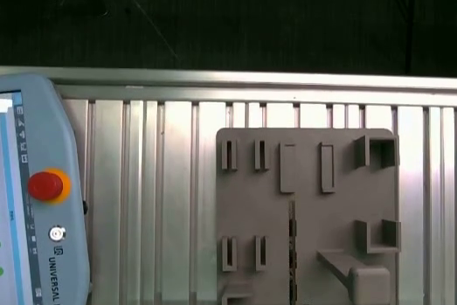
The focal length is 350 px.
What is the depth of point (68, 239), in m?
0.355
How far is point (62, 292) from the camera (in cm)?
35.4
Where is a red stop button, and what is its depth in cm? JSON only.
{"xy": [45, 185], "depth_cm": 33.7}
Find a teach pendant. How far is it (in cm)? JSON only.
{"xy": [37, 225], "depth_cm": 35.5}
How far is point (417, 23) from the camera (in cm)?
125.8
